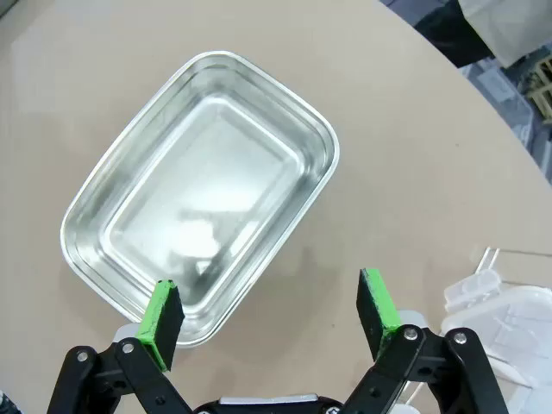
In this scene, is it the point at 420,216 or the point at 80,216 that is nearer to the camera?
the point at 80,216

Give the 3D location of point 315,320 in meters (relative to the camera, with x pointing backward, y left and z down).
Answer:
(-0.246, -0.029, 0.089)

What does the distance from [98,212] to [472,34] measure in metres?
0.70

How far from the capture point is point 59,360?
0.21 meters

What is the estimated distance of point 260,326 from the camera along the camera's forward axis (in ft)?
0.78

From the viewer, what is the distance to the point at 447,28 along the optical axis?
0.53m

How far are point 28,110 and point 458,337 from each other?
364 millimetres

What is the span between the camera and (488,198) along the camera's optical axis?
29.5 cm

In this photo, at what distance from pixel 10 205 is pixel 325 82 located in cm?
31.8

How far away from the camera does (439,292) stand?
0.27 meters

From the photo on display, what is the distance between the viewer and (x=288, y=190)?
255mm

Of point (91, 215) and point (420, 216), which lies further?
point (420, 216)

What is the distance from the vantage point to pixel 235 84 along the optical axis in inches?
9.77

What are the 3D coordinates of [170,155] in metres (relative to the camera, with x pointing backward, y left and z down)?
(-0.244, 0.090, -0.046)

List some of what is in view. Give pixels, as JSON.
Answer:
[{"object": "clear plastic lid", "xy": [499, 310]}]

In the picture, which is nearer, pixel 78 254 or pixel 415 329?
pixel 415 329

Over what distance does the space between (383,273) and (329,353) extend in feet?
0.27

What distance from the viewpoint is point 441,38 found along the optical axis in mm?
561
